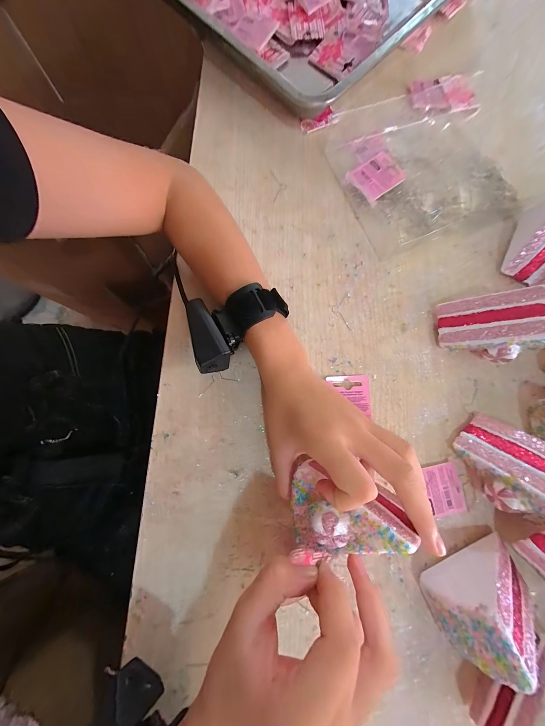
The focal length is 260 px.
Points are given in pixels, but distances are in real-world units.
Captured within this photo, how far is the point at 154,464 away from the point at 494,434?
0.32 m

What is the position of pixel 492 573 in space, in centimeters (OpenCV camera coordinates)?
(17.3, 16.6, 20.3)

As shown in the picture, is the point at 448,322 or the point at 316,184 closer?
the point at 448,322

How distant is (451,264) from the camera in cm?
30.2

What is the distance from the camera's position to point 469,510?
9.83 inches

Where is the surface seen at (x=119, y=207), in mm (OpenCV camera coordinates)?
(-131, -133, 222)

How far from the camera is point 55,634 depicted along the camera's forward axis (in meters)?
0.31

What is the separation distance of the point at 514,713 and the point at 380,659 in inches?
6.11

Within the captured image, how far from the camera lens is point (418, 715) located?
217mm

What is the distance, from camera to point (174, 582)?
0.760 feet

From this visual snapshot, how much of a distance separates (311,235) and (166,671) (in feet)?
1.43

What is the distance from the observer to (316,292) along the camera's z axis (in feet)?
0.95

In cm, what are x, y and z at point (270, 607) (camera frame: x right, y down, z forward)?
(-0.1, 14.6, 15.5)

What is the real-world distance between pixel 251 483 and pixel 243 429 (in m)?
0.05

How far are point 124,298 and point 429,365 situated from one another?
22.36 inches

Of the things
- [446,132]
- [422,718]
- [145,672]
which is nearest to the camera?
[145,672]

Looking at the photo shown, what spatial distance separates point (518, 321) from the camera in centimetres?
23.4

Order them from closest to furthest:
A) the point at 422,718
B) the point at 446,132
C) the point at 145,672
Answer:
the point at 145,672 → the point at 422,718 → the point at 446,132

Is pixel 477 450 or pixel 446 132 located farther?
pixel 446 132

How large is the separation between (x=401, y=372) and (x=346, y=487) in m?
0.16

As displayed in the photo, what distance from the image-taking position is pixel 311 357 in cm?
27.6

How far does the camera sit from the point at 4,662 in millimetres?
282

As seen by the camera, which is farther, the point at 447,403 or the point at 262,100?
the point at 262,100
